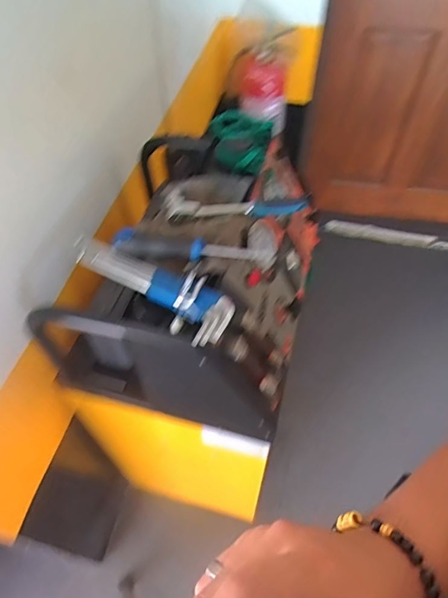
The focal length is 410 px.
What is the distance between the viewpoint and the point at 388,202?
1.89 meters

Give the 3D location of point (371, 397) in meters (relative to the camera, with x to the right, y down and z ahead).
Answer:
(0.746, 0.499, 2.090)

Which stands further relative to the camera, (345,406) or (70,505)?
(345,406)

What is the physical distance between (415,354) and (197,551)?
1.43 m

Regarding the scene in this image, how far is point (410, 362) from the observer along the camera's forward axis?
6.673ft

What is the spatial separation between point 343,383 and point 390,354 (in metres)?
0.27

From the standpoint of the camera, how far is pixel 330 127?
5.927 ft

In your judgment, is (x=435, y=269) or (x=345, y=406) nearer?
(x=435, y=269)

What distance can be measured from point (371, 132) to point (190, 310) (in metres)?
1.64

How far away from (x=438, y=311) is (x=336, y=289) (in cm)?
46.7

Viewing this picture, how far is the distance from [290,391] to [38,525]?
129.0cm

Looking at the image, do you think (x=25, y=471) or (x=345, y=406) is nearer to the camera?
(x=25, y=471)

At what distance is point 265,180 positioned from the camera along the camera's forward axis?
2.105 feet

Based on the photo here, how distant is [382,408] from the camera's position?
2.08m

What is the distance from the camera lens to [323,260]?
193.1 cm

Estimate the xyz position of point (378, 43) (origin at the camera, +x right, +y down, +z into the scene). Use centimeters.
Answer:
(50.9, -84.0, 135.9)

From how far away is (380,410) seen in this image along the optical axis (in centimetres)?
208.9

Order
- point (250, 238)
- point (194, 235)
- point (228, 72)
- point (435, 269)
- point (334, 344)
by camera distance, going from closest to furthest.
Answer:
1. point (194, 235)
2. point (250, 238)
3. point (228, 72)
4. point (435, 269)
5. point (334, 344)

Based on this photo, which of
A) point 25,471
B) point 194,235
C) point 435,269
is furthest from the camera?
point 435,269

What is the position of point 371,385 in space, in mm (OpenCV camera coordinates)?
(738, 432, 2078)

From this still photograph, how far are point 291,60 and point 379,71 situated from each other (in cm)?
38.2

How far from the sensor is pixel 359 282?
1.92 m

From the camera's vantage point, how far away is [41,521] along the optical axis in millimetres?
1114
